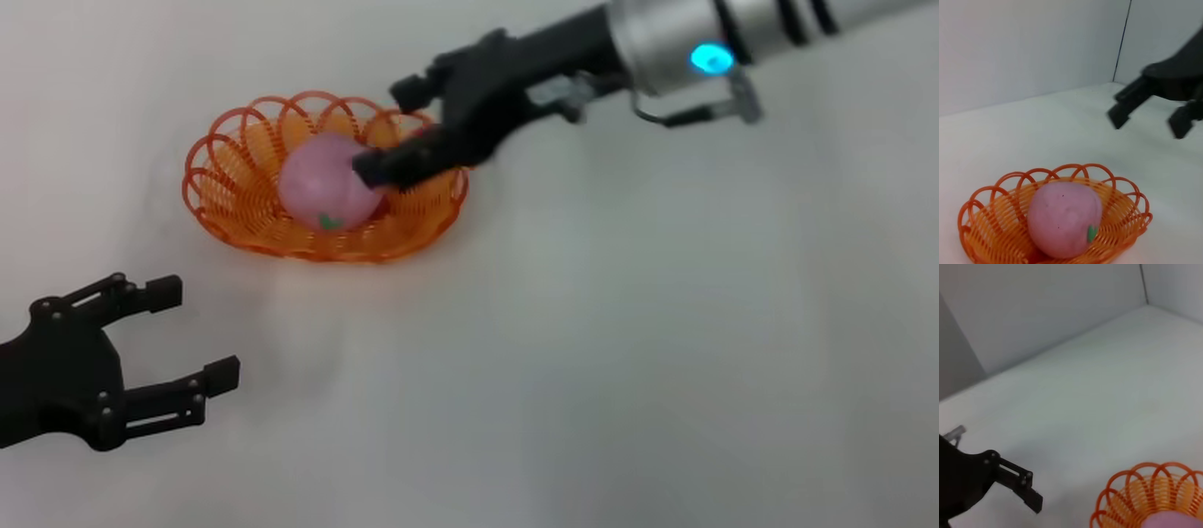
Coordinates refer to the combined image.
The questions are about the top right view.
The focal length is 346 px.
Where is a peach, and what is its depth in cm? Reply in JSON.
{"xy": [1065, 219], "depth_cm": 26.0}
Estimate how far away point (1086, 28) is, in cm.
72.8
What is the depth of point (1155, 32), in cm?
83.6
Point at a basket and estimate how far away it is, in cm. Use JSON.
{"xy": [1001, 224], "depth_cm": 27.5}
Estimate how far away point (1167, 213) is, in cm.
37.8
